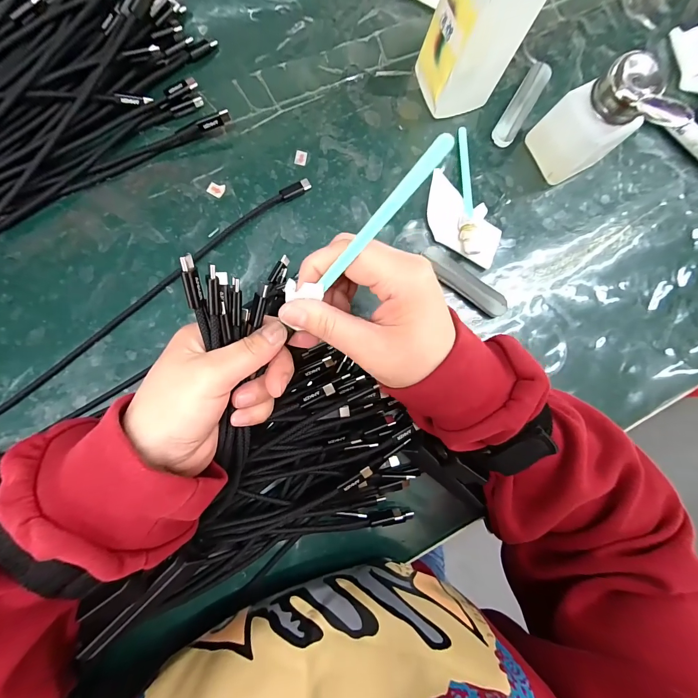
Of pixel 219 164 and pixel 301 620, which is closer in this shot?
pixel 301 620

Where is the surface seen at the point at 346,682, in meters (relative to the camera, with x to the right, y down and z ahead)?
(-0.001, 0.180, 0.170)

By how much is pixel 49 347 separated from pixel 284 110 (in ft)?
0.866

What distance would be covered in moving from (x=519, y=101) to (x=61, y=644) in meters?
0.502

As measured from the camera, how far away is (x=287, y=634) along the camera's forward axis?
0.191m

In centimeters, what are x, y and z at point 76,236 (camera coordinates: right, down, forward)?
(-21.1, -8.7, 24.5)

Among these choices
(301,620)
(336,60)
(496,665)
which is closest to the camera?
(496,665)

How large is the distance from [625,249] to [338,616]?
0.375m

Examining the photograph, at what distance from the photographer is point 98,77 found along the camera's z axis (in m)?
0.234

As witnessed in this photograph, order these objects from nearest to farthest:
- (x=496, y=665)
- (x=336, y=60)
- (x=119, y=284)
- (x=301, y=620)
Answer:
(x=496, y=665) < (x=301, y=620) < (x=119, y=284) < (x=336, y=60)

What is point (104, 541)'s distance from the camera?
149 millimetres

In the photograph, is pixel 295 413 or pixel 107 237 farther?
pixel 107 237

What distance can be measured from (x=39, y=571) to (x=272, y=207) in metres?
0.263

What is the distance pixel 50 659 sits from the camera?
0.163m

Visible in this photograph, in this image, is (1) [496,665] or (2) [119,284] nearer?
(1) [496,665]

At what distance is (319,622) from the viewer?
0.196 metres

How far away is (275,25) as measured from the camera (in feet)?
0.890

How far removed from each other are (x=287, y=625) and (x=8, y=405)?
0.249 m

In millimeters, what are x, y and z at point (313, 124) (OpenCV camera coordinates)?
(-30, -191, 269)

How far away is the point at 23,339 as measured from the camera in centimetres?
23.6

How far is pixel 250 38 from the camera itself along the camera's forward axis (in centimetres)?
27.0

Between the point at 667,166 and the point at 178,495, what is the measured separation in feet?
1.577

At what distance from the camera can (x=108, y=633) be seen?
0.570ft
